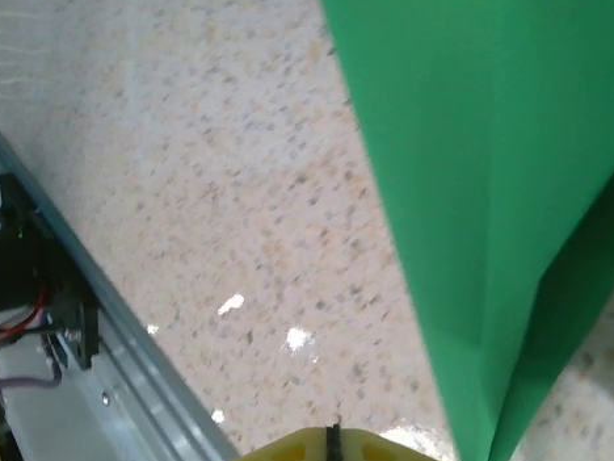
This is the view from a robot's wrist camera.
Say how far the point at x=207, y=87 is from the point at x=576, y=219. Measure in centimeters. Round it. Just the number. 14
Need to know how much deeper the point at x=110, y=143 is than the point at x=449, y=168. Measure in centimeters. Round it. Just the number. 16
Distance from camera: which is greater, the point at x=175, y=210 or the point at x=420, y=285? point at x=175, y=210
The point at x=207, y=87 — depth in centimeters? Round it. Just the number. 19
